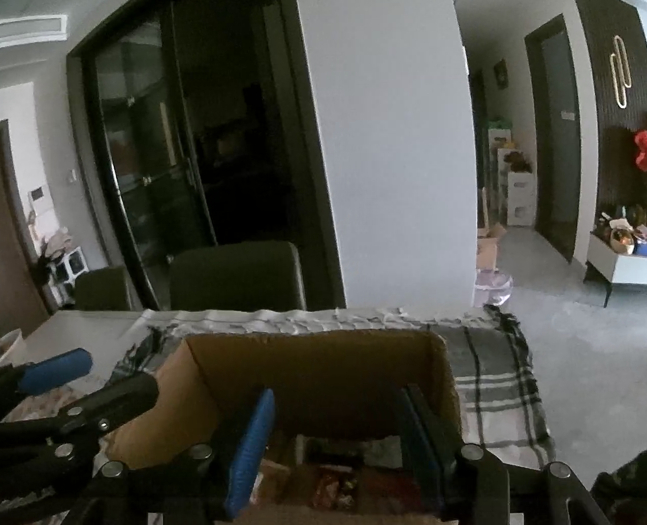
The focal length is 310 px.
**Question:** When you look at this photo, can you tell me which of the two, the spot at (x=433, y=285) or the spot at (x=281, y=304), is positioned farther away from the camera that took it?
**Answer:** The spot at (x=433, y=285)

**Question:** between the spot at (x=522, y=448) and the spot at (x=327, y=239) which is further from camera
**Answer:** The spot at (x=327, y=239)

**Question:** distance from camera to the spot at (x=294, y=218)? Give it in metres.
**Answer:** About 1.57 metres

